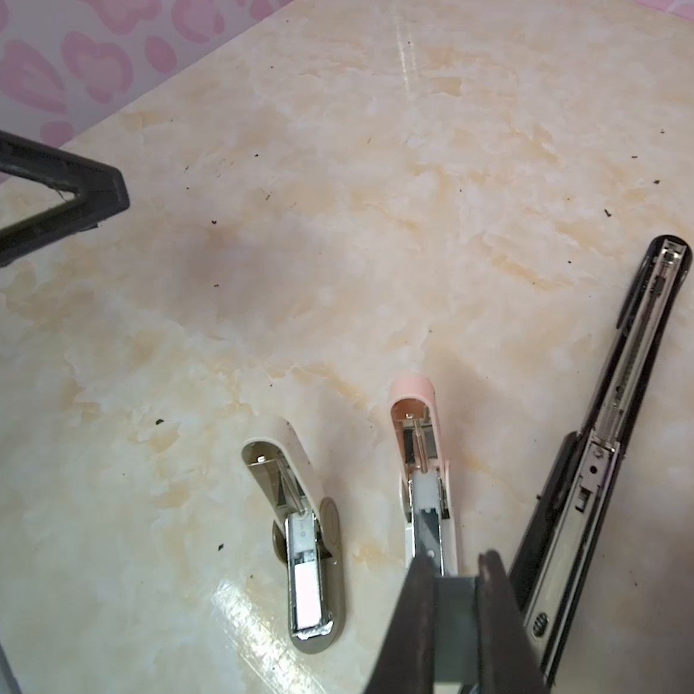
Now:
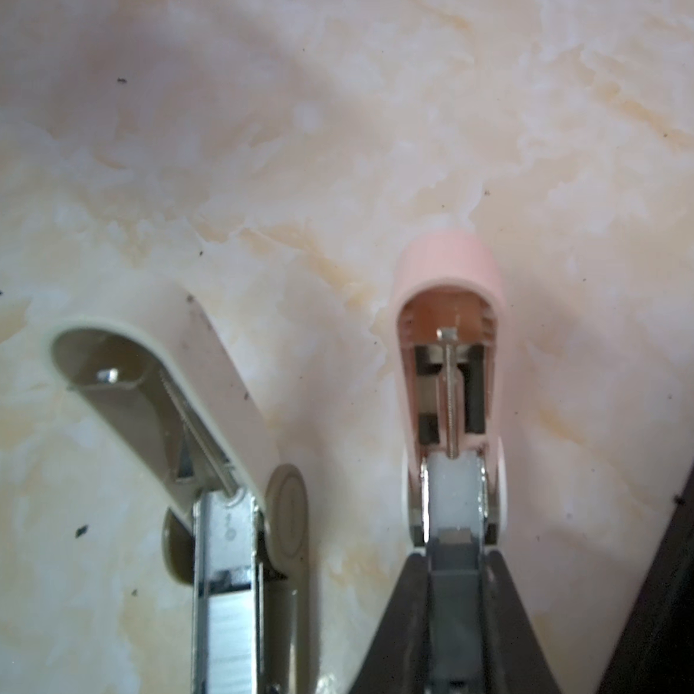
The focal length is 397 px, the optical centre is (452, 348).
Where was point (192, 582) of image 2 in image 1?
[286, 560]
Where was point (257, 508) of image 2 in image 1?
[316, 519]
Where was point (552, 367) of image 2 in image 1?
[470, 430]
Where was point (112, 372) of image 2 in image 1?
[261, 457]
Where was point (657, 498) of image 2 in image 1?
[528, 498]
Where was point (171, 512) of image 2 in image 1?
[275, 524]
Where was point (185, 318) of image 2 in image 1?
[287, 430]
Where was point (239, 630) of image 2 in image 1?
[310, 581]
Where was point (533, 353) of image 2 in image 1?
[459, 423]
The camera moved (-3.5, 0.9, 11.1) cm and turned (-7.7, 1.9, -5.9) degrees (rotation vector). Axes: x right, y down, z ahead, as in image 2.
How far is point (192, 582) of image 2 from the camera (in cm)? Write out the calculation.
Same point in image 1: (286, 560)
Lens distortion: small, but non-square pixels can throw off triangulation
Depth by eye ≈ 10.1 cm
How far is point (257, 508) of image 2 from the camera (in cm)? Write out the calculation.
Same point in image 1: (316, 519)
Lens distortion: small, but non-square pixels can throw off triangulation
Depth by eye ≈ 9.9 cm
